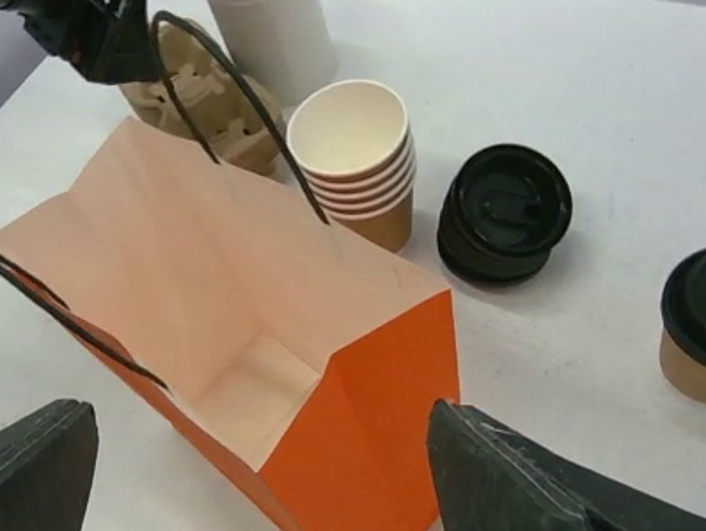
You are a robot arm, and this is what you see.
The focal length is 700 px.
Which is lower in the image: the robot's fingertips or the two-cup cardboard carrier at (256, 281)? the robot's fingertips
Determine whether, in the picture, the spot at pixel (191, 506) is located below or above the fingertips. below
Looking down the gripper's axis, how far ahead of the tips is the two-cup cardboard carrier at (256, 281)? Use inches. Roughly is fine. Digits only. 9
